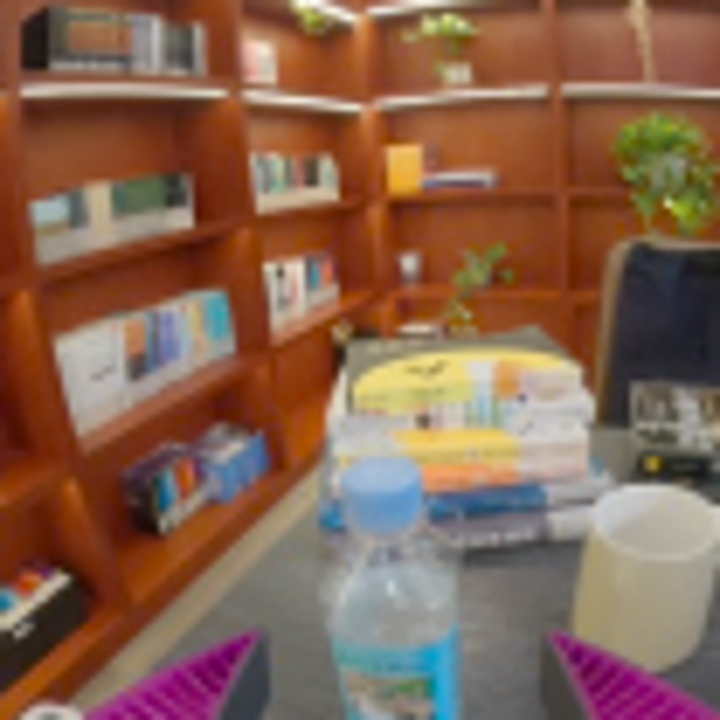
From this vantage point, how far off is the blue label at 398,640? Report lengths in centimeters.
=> Looks like 21.1 cm.
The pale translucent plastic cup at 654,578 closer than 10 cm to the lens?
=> No
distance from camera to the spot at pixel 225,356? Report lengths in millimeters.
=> It's roughly 1979 mm from the lens.
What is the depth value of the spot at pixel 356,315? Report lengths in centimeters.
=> 289.9 cm from the camera.
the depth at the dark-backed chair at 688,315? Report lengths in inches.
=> I'd say 38.5 in.
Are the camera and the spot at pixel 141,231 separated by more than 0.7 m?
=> Yes
